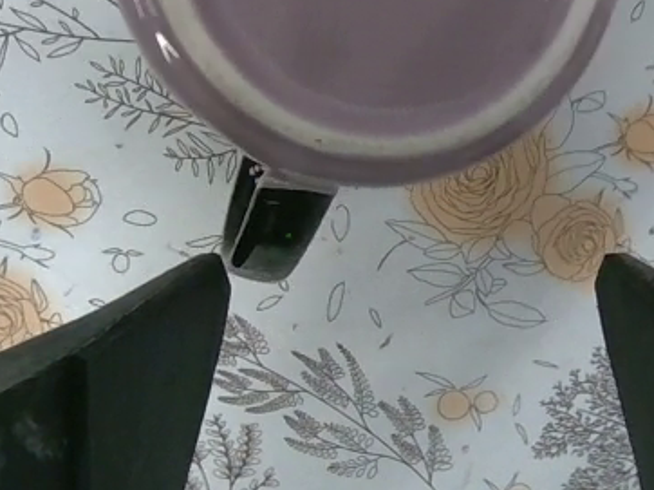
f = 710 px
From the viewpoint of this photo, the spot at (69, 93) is 19 cm away.
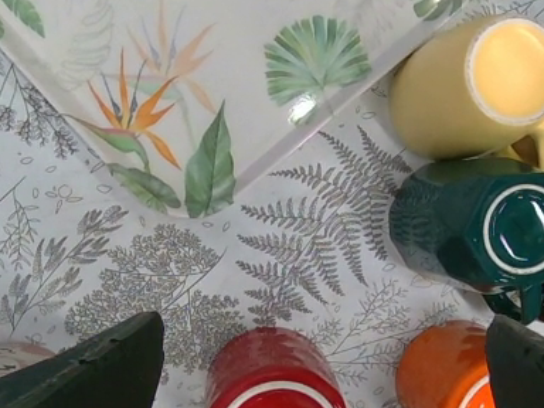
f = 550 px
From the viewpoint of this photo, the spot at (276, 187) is 38 cm away.
